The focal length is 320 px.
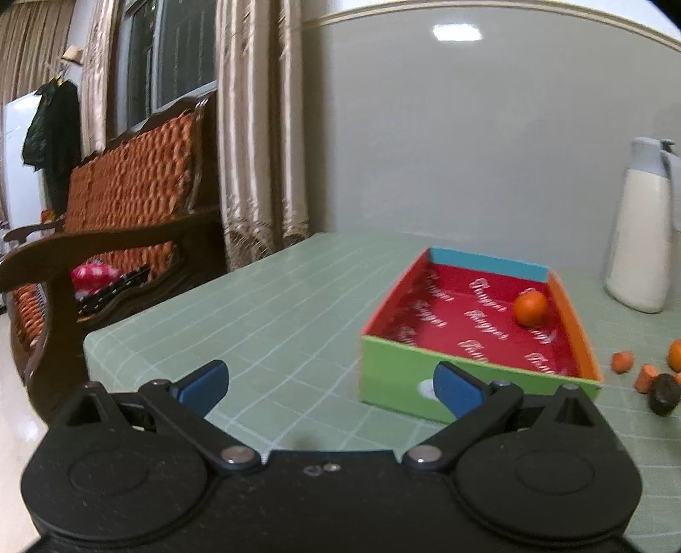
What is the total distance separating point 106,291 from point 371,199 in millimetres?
673

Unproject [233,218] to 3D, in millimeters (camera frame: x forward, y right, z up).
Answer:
(688, -229, 160)

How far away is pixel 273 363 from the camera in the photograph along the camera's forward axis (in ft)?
0.88

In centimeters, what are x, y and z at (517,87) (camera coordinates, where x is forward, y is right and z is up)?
(42.7, 34.0, 37.3)

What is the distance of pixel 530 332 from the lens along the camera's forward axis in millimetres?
295

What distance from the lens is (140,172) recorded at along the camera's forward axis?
0.84 m

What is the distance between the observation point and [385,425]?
0.653ft

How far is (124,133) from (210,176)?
0.75 m

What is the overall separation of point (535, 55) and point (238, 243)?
0.76 meters

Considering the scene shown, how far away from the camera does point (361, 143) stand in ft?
2.08

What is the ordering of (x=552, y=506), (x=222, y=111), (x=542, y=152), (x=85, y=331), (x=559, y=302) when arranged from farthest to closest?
(x=222, y=111) > (x=85, y=331) > (x=542, y=152) > (x=559, y=302) > (x=552, y=506)

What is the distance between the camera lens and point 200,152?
69.2 cm

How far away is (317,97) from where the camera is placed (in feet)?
2.12

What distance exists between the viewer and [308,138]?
0.69 meters

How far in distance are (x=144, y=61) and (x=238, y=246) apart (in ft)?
4.92

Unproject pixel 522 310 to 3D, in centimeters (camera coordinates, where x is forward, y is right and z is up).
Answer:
(30.0, 20.4, -2.4)

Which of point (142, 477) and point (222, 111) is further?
point (222, 111)

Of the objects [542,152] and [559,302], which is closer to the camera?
[559,302]

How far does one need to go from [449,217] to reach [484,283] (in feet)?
0.86

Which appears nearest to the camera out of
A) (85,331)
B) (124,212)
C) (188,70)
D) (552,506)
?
(552,506)

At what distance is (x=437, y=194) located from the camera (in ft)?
1.93

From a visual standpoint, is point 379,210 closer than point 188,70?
Yes

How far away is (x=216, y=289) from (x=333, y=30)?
0.64 m
